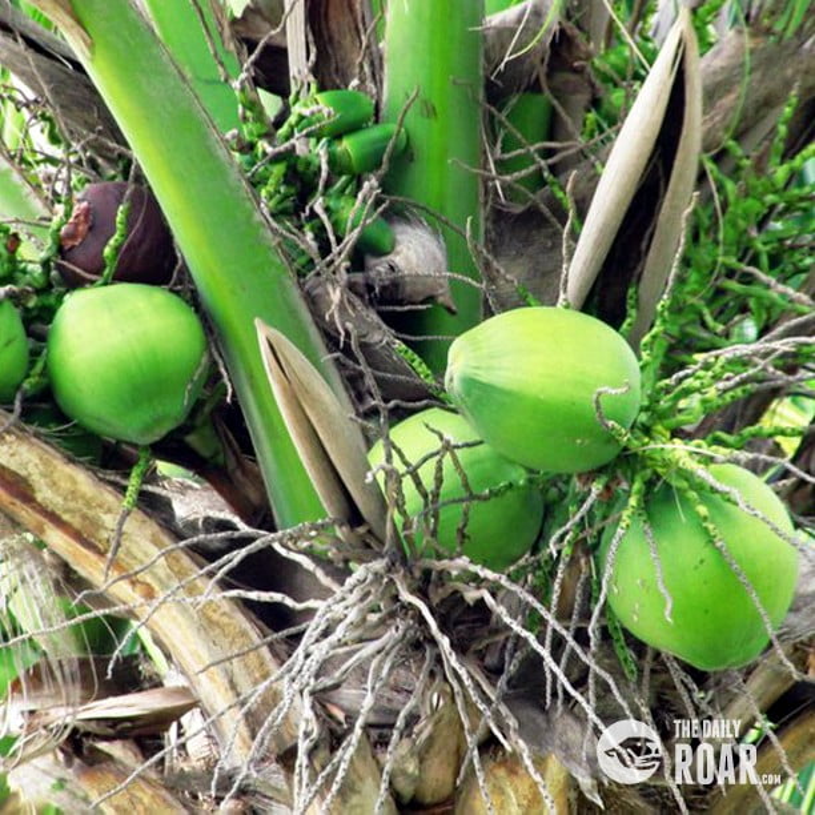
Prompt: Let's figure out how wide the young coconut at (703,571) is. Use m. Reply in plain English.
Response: Roughly 0.18m.

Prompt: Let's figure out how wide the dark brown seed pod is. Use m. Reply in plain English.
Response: 0.12m or so.

